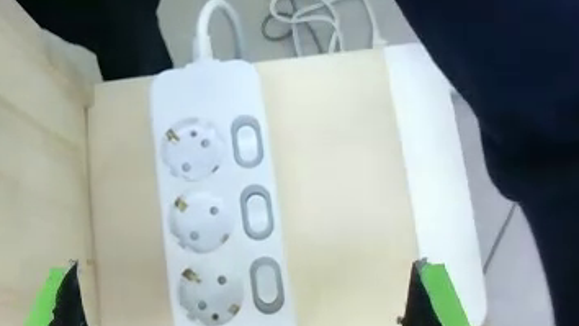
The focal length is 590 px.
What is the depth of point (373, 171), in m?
0.377
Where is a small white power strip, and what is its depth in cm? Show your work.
Position in the image: (219, 199)
Edges: (162, 220), (277, 203)
Span in pixels = √((277 - 162)² + (220 - 203)²) = 116 px
Physical span ≈ 6.8 cm
Distance = focal length · physical span / span in pixels = 590 · 6.8 / 116 = 34.6 cm
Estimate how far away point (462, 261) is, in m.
0.354
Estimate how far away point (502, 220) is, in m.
1.272
